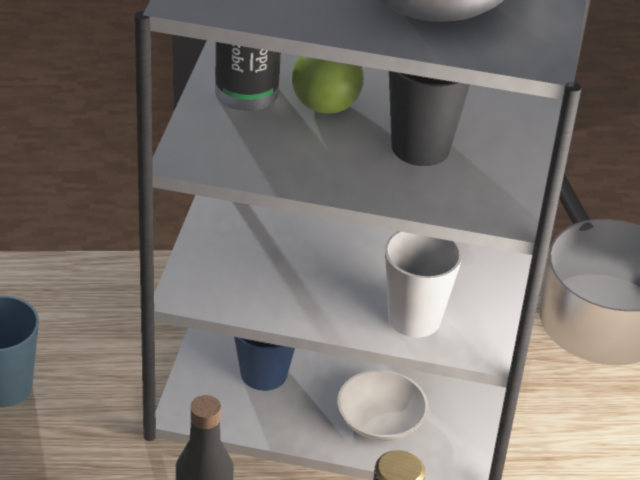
- How far into the scene is the pot at x=600, y=279, counting from the camera, in meters?
- 2.11 meters
- Where along the depth axis is the bowl at x=382, y=405, counting from the camera, in meters?
- 1.90 meters
- In three-dimensional space, how far apart are the cup at x=424, y=117 and the bowl at x=382, y=405, in meters?
- 0.44 meters
- Between the cup at x=424, y=117 and the point at x=48, y=257, what's closest to the camera?
- the cup at x=424, y=117
- Which is farther away in this picture, the point at x=299, y=393 or the point at x=593, y=101?
- the point at x=593, y=101
